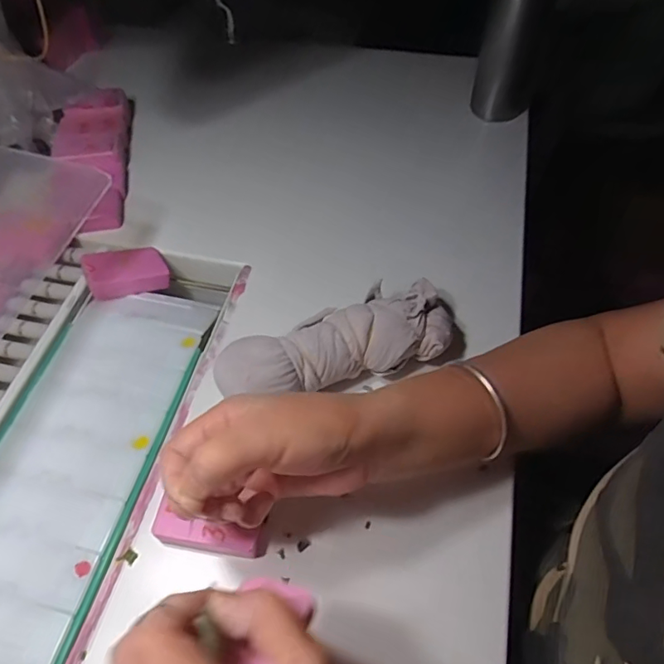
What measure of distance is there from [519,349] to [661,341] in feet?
0.26

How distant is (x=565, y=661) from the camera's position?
0.26m

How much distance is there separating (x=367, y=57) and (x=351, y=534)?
67.6 cm

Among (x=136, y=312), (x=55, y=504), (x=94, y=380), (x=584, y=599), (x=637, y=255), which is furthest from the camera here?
(x=637, y=255)

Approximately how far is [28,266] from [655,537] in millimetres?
533

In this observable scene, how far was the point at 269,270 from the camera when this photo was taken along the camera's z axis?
100.1 centimetres

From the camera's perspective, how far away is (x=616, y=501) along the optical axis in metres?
0.27

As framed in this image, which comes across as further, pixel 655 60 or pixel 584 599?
pixel 655 60

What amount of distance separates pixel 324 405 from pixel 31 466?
0.805ft

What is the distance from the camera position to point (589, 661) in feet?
0.79

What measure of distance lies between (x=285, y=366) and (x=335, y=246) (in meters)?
0.66

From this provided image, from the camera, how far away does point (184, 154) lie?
31.05 inches

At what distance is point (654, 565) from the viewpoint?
0.24 m

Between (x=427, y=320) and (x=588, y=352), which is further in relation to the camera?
(x=427, y=320)

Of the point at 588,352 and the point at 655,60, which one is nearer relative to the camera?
the point at 588,352

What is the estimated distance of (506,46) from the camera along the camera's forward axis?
0.64 meters

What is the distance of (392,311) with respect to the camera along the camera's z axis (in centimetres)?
41.2

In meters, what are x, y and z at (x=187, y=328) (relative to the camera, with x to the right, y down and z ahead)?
(-0.125, -0.002, 0.450)

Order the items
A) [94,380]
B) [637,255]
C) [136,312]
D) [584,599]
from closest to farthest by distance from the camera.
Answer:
1. [584,599]
2. [94,380]
3. [136,312]
4. [637,255]

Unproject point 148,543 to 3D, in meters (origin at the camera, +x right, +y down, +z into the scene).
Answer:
(-0.127, 0.147, 0.346)

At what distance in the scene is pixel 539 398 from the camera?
34.0 centimetres

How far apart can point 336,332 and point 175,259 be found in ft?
0.72

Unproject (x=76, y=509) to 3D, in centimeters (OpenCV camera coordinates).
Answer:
(-18.0, 12.5, 35.1)
